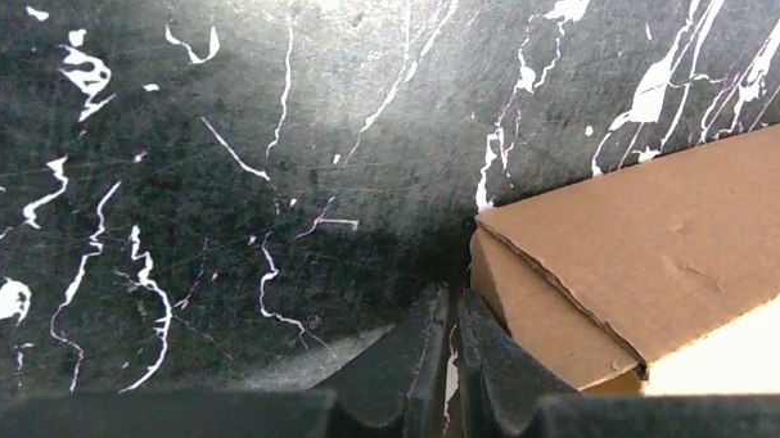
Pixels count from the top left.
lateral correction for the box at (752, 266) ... 70 millimeters right
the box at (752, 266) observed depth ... 128 millimeters
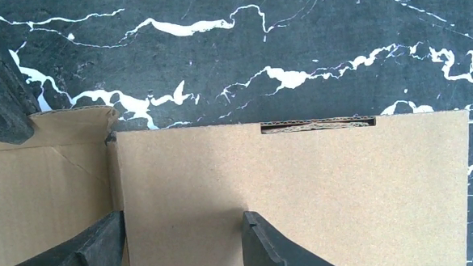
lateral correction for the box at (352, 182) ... 77 millimeters right
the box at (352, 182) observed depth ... 159 millimeters
